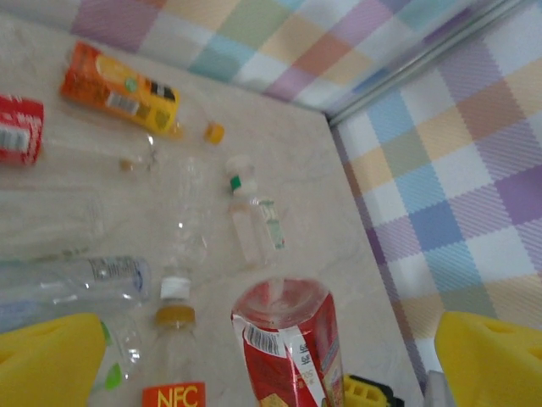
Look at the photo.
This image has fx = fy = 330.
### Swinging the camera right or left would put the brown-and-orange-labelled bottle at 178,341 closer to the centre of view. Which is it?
Left.

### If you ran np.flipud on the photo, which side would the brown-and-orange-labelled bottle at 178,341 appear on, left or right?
Left.

